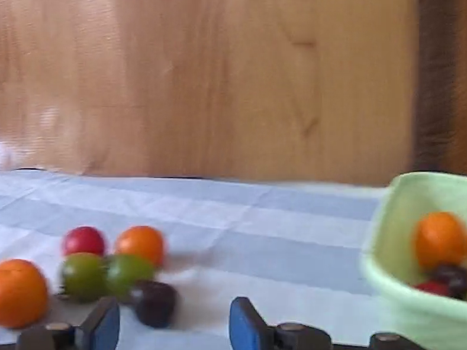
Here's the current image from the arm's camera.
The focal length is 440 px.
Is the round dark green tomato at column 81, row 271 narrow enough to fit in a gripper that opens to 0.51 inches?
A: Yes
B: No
B
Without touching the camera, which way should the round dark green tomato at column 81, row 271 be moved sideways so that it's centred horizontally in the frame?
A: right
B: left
A
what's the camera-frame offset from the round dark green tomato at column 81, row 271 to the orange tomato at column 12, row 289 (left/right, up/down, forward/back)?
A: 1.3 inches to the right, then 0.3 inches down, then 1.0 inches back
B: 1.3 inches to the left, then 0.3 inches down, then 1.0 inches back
B
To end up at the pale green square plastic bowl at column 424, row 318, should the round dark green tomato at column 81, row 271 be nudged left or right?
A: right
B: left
A
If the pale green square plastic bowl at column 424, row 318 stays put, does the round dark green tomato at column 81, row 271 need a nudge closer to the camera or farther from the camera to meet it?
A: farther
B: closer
B
